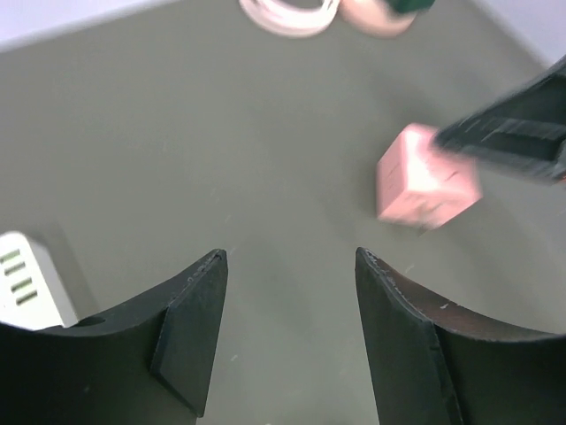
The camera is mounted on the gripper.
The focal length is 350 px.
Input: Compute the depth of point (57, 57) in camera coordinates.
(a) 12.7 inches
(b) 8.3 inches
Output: a
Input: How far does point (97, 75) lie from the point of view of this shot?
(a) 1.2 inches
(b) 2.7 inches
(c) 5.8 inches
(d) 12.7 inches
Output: d
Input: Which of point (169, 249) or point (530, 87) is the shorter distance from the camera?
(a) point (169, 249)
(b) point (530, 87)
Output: b
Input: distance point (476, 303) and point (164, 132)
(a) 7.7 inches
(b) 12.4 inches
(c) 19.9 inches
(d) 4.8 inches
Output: b
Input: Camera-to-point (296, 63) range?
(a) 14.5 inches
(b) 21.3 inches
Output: a
